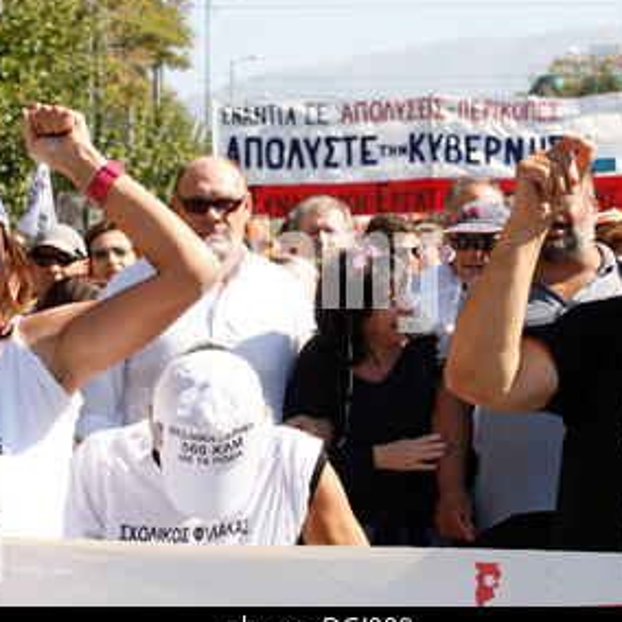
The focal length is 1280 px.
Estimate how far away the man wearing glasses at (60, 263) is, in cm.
578.9
